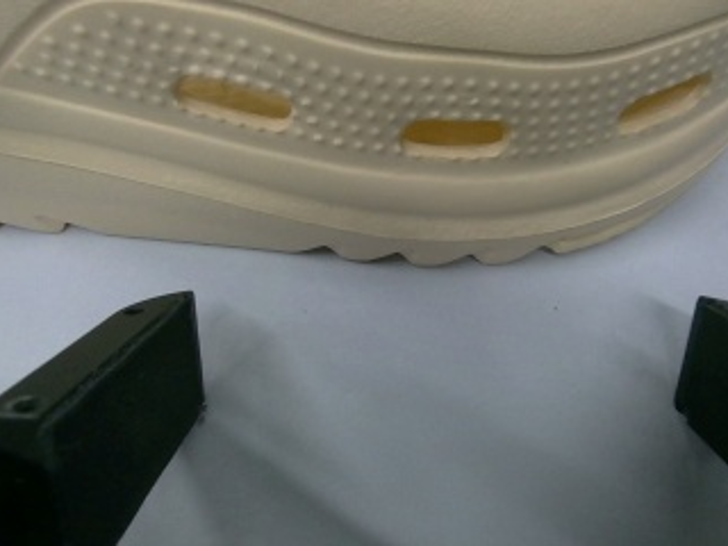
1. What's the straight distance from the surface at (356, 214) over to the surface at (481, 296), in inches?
~1.4 in
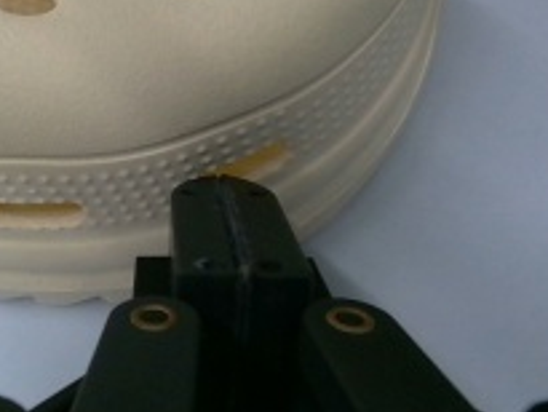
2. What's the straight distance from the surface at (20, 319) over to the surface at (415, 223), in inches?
~3.7 in
